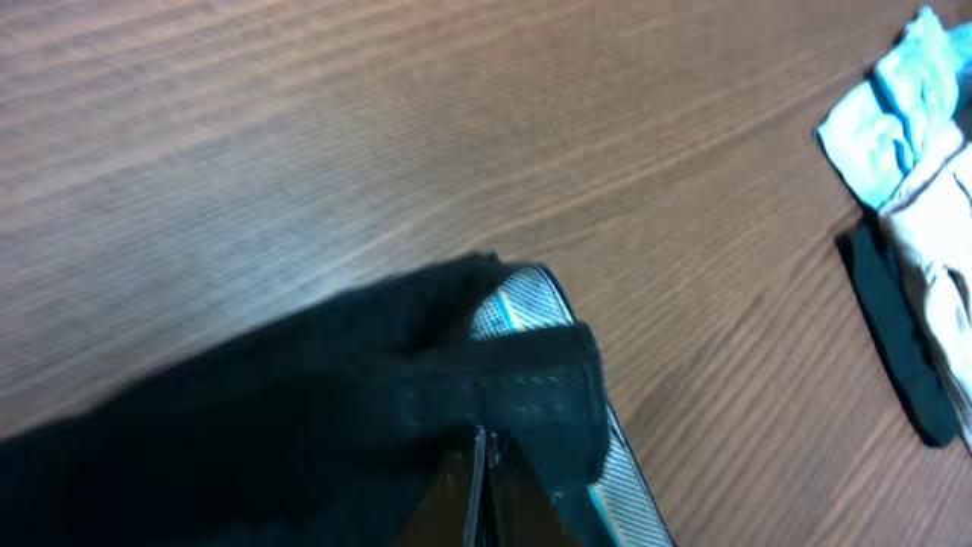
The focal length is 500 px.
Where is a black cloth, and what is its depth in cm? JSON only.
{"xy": [869, 257], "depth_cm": 33.0}
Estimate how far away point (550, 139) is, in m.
0.243
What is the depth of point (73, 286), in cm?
15.0
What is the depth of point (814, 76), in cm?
36.6
